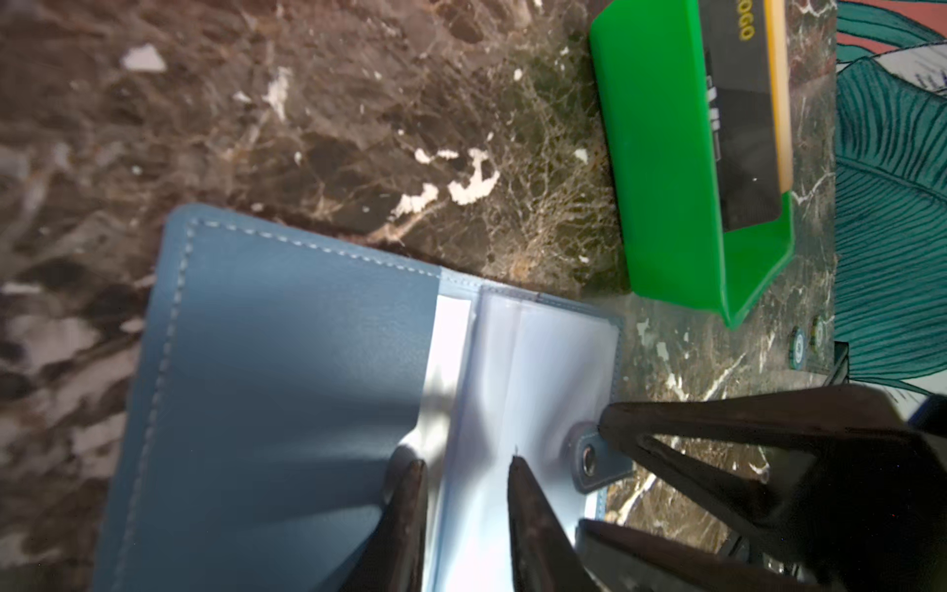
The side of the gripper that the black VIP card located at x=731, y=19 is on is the right.
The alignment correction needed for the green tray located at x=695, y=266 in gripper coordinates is 9.0 centimeters right and 3.7 centimeters up.
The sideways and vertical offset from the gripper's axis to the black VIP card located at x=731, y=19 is 10.1 centimeters right and 11.5 centimeters up.
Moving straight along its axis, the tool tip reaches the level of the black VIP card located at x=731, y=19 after 8.8 centimeters.
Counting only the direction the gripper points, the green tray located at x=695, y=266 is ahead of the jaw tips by 5.4 centimeters.
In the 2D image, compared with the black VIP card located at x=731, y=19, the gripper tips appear lower.
